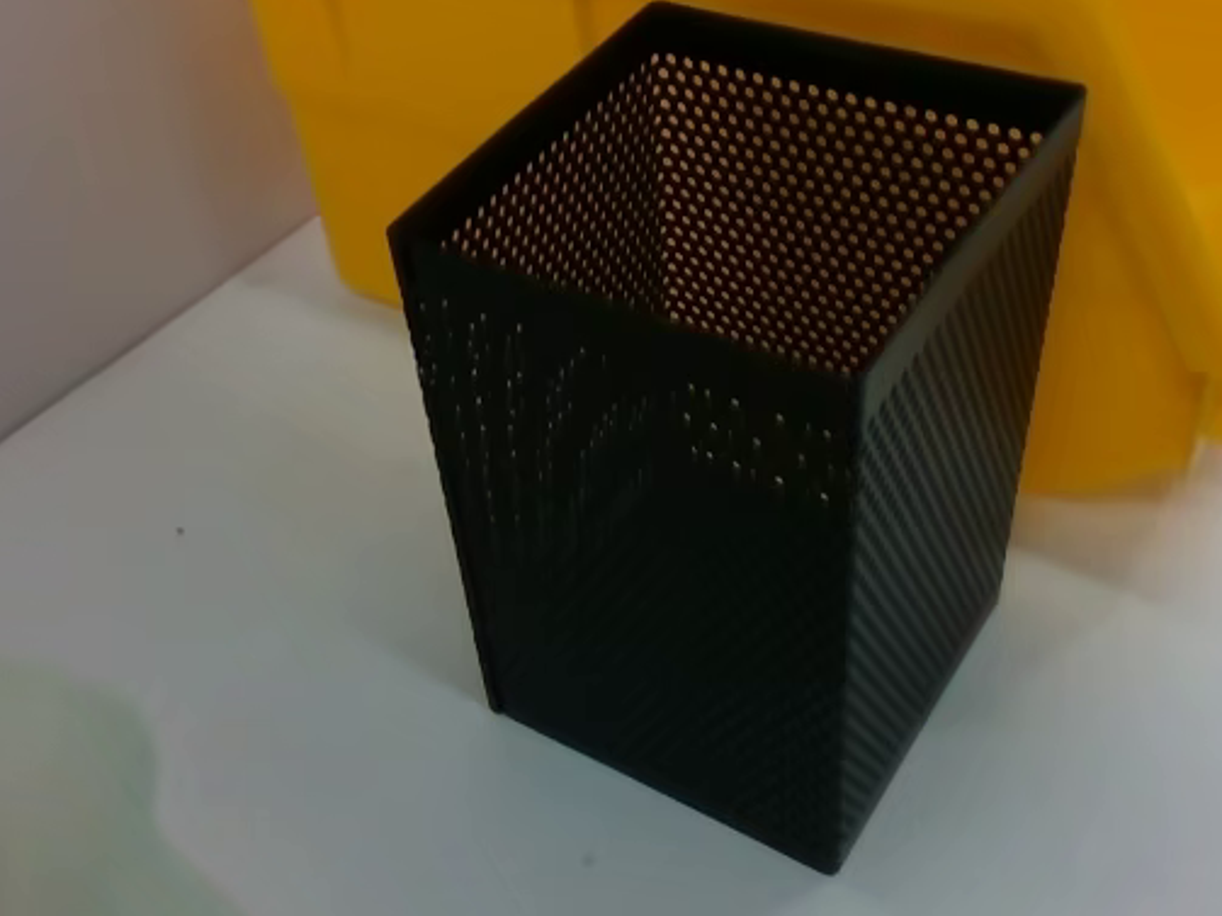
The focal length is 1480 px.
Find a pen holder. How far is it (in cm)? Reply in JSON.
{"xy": [751, 492], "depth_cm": 20.3}
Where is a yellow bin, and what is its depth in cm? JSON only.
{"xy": [487, 49], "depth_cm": 30.0}
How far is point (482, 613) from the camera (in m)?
0.27
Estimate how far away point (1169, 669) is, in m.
0.28
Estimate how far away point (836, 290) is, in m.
0.27
